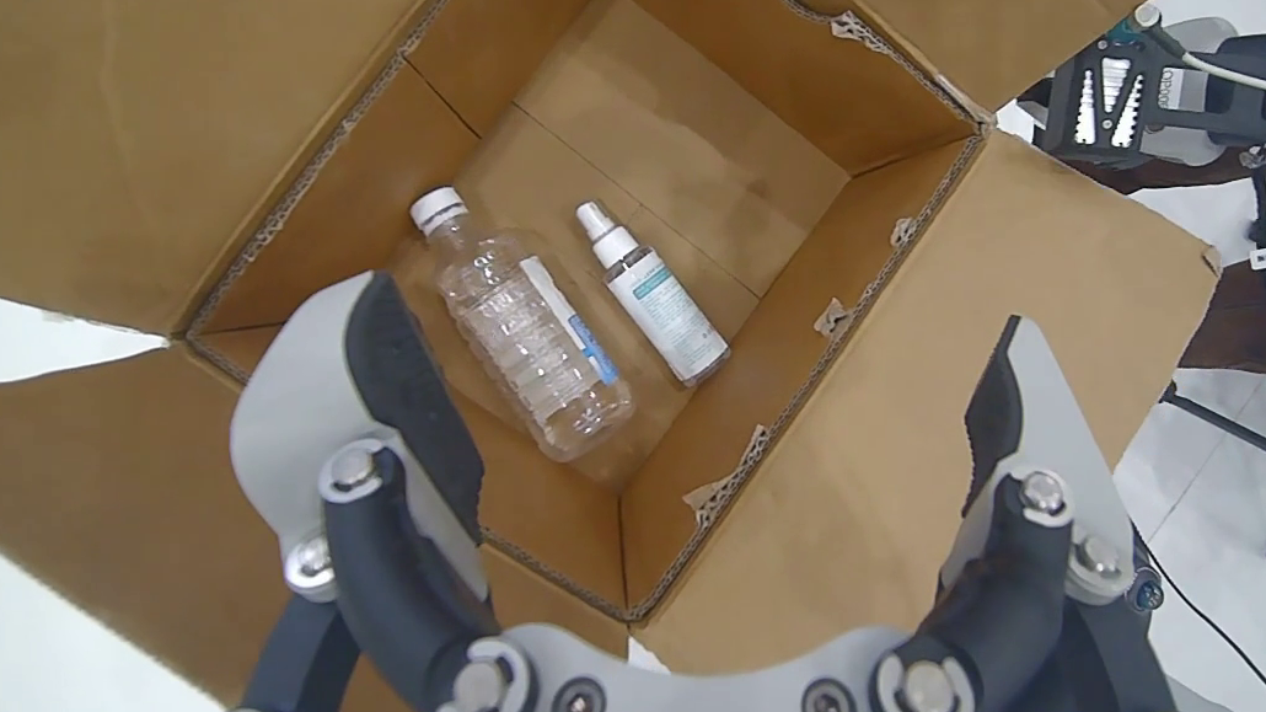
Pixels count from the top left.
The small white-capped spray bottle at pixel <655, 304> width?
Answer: From the image, the width of the small white-capped spray bottle at pixel <655, 304> is estimated at 40 millimeters.
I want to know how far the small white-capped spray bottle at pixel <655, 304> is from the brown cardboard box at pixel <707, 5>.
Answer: The Euclidean distance from the small white-capped spray bottle at pixel <655, 304> to the brown cardboard box at pixel <707, 5> measures 187 millimeters.
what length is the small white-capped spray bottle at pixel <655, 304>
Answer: The physical length of the small white-capped spray bottle at pixel <655, 304> comes to roughly 141 millimeters.
